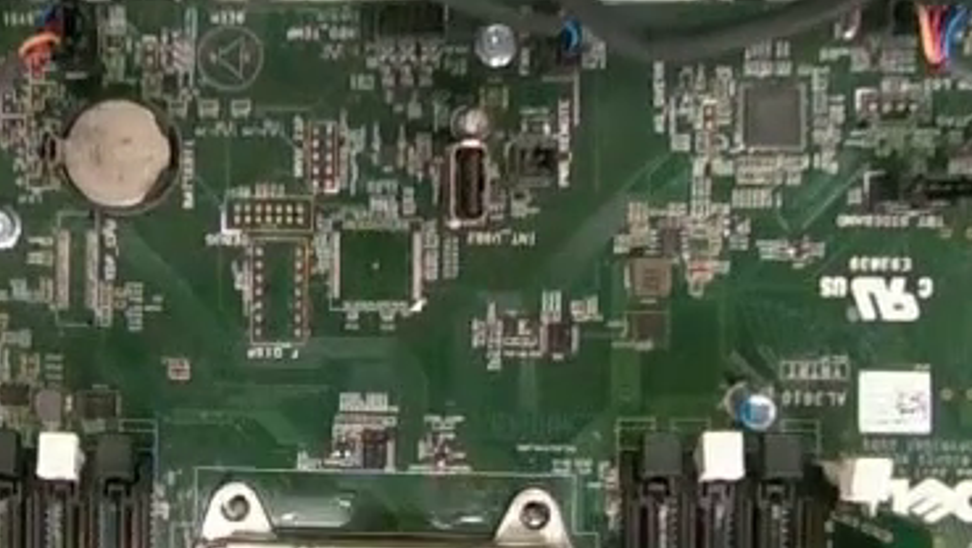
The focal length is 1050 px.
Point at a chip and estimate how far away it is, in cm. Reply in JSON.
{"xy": [770, 104], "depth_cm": 19.5}
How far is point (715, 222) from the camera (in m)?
0.20
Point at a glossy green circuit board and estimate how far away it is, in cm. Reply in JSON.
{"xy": [420, 280], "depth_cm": 19.7}
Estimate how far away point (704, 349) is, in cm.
19.4
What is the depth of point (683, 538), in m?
0.19
